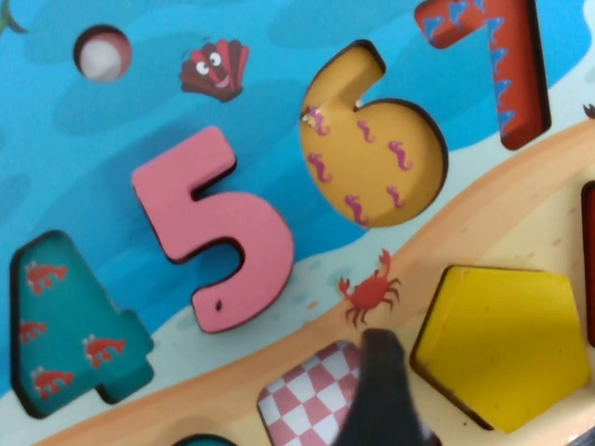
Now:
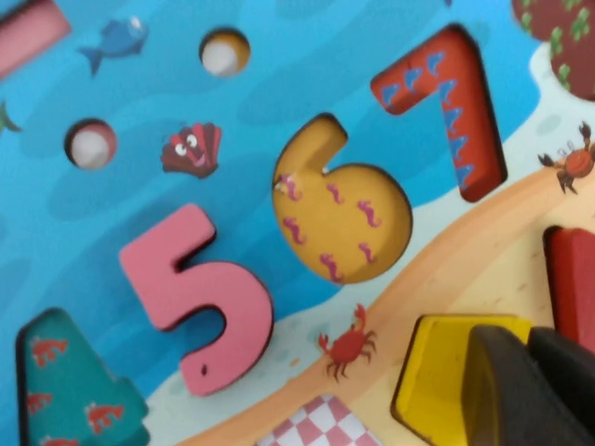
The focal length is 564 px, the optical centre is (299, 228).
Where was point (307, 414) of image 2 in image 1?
[320, 361]
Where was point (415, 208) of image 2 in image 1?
[451, 152]
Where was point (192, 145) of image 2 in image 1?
[216, 64]
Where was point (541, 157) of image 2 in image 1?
[586, 108]
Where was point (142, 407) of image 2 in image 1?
[147, 342]
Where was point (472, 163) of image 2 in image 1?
[514, 109]
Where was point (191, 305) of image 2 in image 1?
[208, 236]
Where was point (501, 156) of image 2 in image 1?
[546, 103]
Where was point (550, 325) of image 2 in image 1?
[582, 282]
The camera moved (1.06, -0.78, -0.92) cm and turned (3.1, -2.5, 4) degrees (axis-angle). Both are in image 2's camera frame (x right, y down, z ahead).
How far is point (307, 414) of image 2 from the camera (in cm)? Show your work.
Match in image 1: (320, 361)
Lens distortion: small
Without the rotation = (320, 361) rotated by (-3.1, 2.5, -4) degrees = (356, 391)
Shift in x = 356 - 307 = 49 px
Pixels from centre = 356 - 299 = 57 px
Depth = (focal length * move right - pixels from centre * move ahead) / shift = (564 * 1.06 - 57 * (-0.92)) / 49 = (597.84 - (-52.44)) / 49 = 650.28 / 49 = 13.3 cm
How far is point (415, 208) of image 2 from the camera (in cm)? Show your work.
Match in image 1: (451, 152)
Lens distortion: small
Without the rotation = (451, 152) rotated by (-3.1, 2.5, -4) degrees = (472, 171)
Shift in x = 472 - 415 = 57 px
Pixels from centre = 472 - 299 = 173 px
Depth = (focal length * move right - pixels from centre * move ahead) / shift = (564 * 1.06 - 173 * (-0.92)) / 57 = (597.84 - (-159.16)) / 57 = 757 / 57 = 13.3 cm
